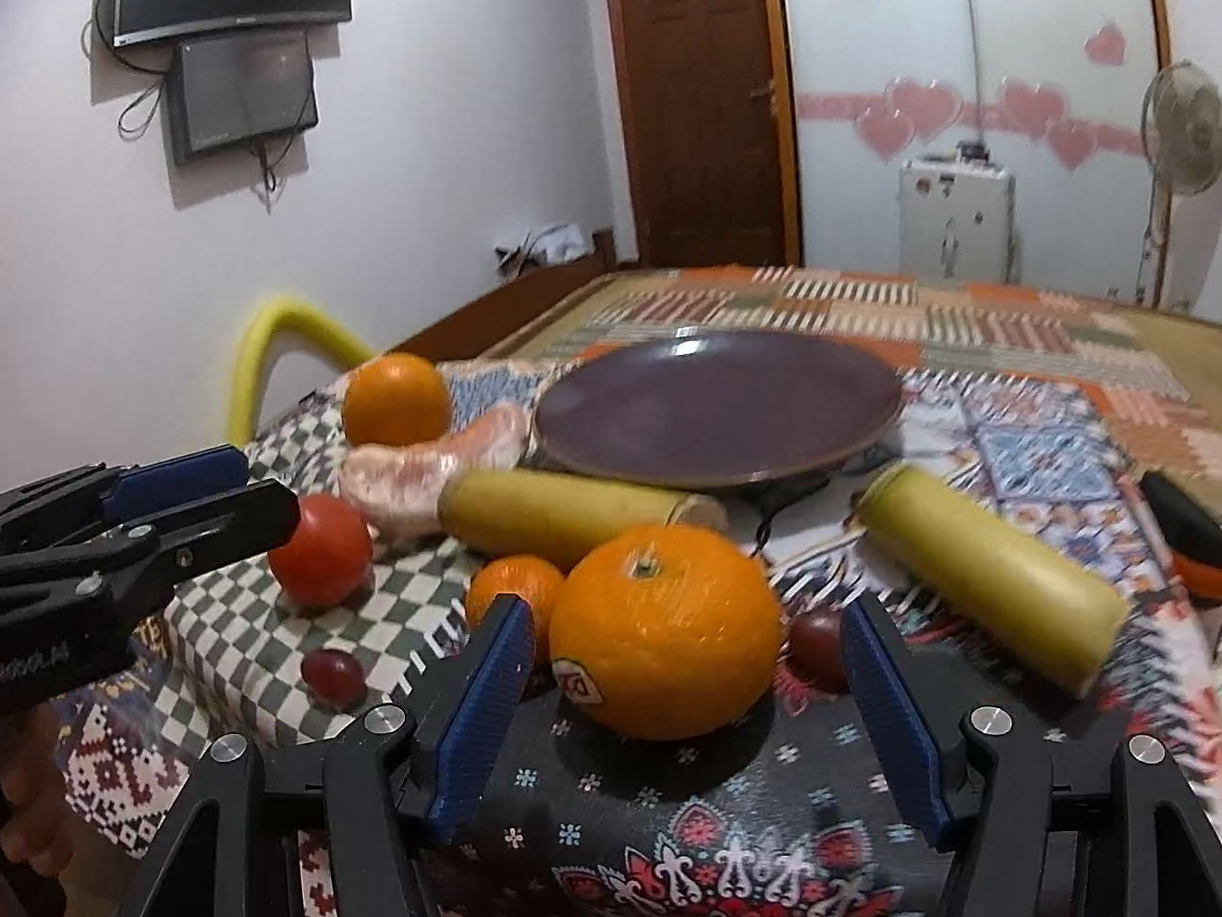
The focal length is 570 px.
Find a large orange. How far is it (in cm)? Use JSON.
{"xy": [665, 628], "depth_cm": 12.9}
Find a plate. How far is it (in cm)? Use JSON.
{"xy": [733, 407], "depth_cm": 31.1}
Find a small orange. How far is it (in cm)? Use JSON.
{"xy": [399, 402], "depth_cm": 28.0}
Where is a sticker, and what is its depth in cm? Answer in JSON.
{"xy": [579, 686], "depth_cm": 13.2}
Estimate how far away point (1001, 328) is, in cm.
92.3
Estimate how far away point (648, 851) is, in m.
0.119
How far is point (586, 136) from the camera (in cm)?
242.0
